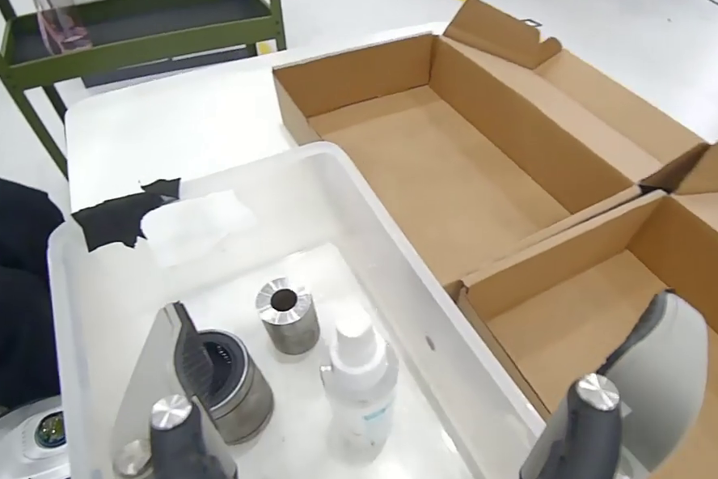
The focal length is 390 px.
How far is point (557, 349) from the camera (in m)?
0.300
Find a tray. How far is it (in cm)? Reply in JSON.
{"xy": [64, 286], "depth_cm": 21.4}
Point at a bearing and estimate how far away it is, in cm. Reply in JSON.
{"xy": [242, 396], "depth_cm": 21.7}
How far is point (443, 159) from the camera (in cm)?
42.5
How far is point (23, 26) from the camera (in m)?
0.915
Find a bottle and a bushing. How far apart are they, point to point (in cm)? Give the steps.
Bottle: pixel (359, 385), depth ≈ 17.7 cm
Bushing: pixel (287, 316), depth ≈ 25.6 cm
Difference in the image plane ≈ 6.1 cm
Depth difference = 25.6 − 17.7 = 7.9 cm
Total distance = √(difference in the image plane² + depth difference²) = √(6.1² + 7.9²) = 10.0 cm
